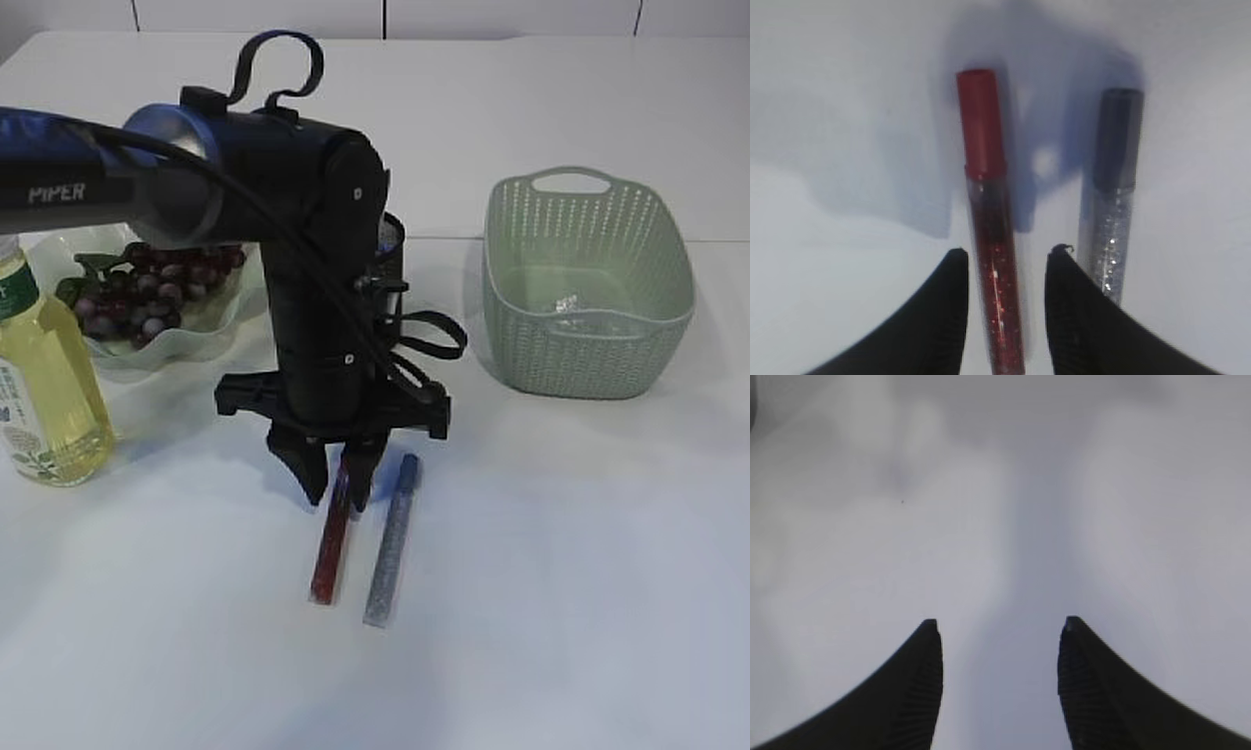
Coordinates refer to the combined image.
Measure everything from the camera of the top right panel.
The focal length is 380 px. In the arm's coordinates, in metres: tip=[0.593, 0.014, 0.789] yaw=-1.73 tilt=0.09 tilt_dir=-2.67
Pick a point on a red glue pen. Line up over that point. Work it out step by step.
Red glue pen: pixel (986, 219)
Going straight down, the gripper lands at: (1005, 249)
Offset right in the picture ~ -0.006 m
Offset up in the picture ~ 0.011 m
Picture right, in the arm's axes = (cos(yaw), sin(yaw)) = (cos(-1.73), sin(-1.73)) = (-0.159, -0.987)
Picture up, in the arm's axes = (-sin(yaw), cos(yaw)) = (0.987, -0.159)
Move = offset right * picture right + offset up * picture up = -0.006 * (-0.159, -0.987) + 0.011 * (0.987, -0.159) = (0.012, 0.004) m
New position = tip + move = (0.593, 0.014) + (0.012, 0.004) = (0.605, 0.018) m
Length of the move = sqrt(0.012**2 + 0.004**2) = 0.013 m
Lined up already (within 0.02 m)? 0.013 < 0.02, so yes
